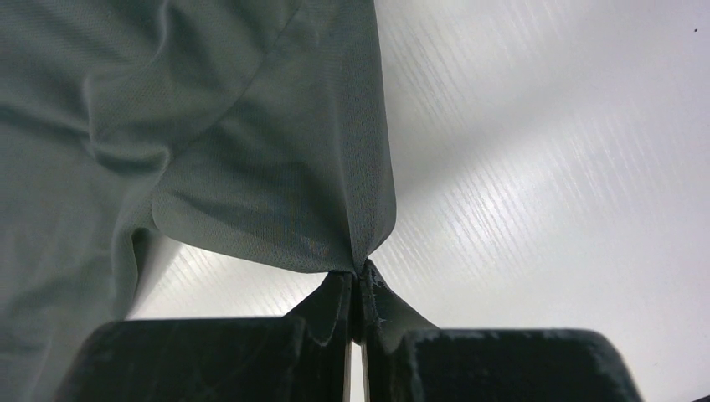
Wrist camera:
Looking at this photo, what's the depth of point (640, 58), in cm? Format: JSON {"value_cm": 17.6}
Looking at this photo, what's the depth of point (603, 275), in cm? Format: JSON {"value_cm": 20.5}
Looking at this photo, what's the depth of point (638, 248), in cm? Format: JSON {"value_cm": 19.9}
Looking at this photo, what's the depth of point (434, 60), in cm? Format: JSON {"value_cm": 18.3}
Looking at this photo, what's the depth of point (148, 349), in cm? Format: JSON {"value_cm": 3.2}
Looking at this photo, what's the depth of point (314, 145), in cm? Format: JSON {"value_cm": 19.0}
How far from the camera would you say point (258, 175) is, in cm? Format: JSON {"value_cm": 19.3}
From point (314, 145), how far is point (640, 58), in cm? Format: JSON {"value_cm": 16.7}
